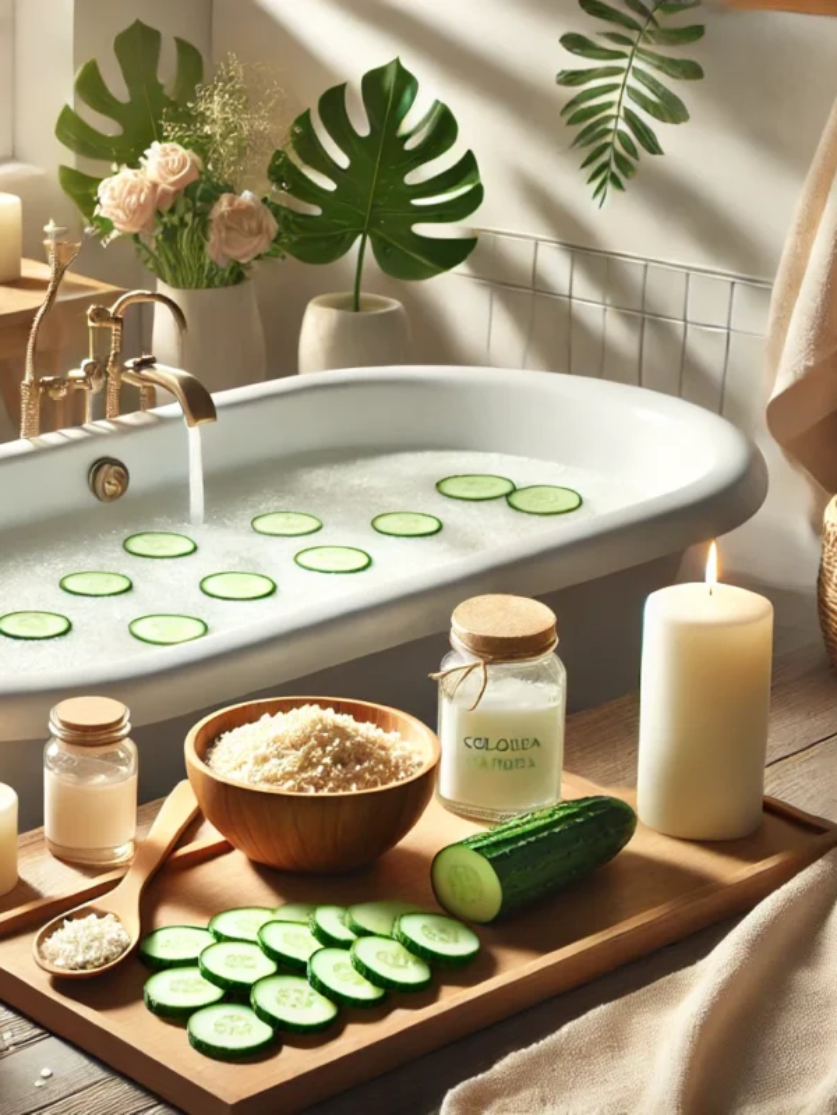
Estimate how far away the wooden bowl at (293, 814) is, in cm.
185.0
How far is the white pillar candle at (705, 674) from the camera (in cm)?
196.2
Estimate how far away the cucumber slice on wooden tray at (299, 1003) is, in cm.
168.4
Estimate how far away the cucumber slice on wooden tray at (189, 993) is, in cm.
170.8
